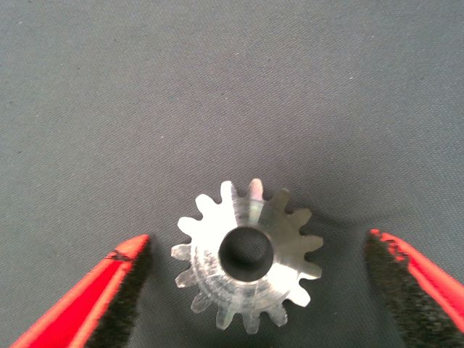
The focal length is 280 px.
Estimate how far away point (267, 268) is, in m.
0.086
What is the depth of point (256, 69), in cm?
10.8
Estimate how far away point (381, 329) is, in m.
0.098
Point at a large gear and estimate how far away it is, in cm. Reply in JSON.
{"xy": [249, 299], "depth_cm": 8.3}
